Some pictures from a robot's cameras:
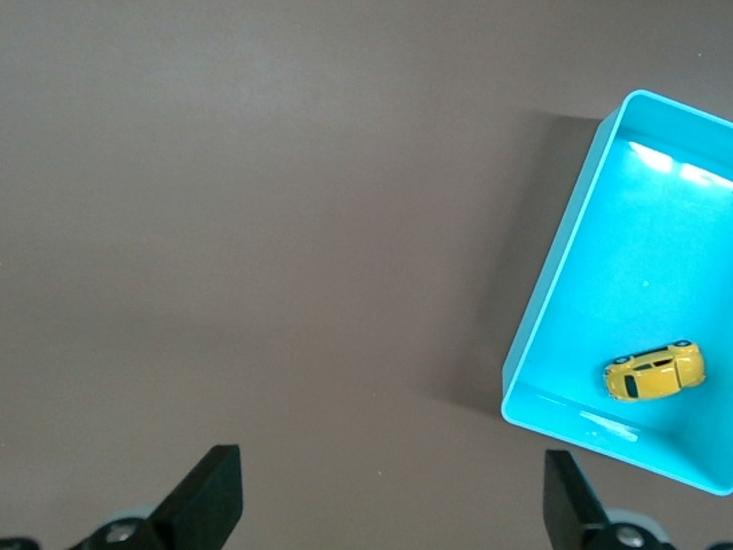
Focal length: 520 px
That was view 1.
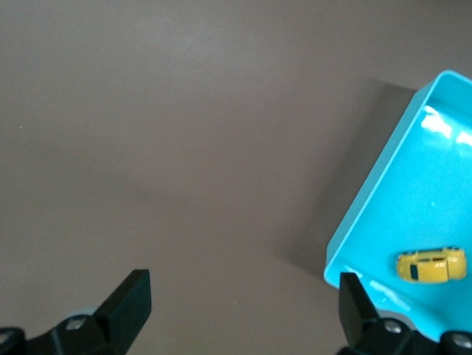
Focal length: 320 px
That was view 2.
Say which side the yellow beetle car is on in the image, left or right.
right
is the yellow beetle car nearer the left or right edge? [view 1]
right
